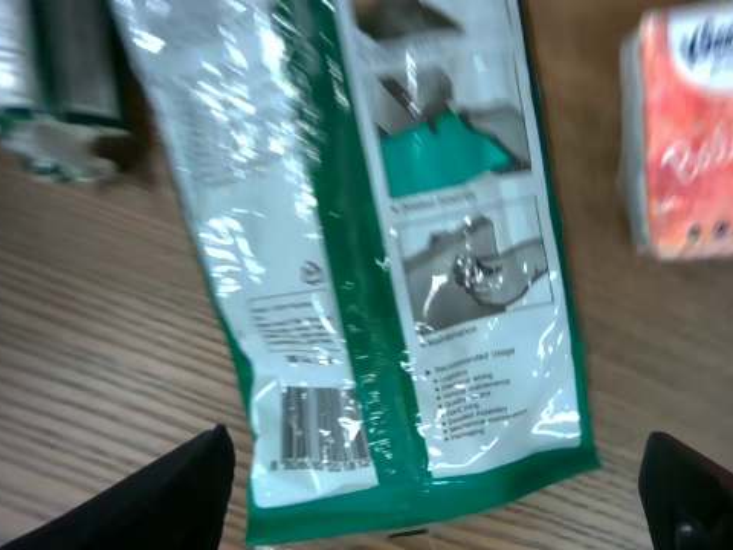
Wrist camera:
Along the line the hand is pointing, how far ahead of the fingertips does the packet at column 347, row 113 lie, in cm? A rough figure will do. Leave out the unit. 11
Please state the horizontal and vertical adjustment that aligns the gripper's axis with the packet at column 347, row 113. [cm] A rough figure will do. Leave out the unit. Count left and up as positive. 3, 5
What is the two-direction offset between the gripper axis and the orange Kleenex tissue pack, in cm? A rough figure will do. Leave out the unit. Use signs: + is left and up. -8, 7
How far ahead of the fingertips is the orange Kleenex tissue pack, measured along the gripper's pointing direction, in cm? A rough figure will do. Leave out the unit. 8
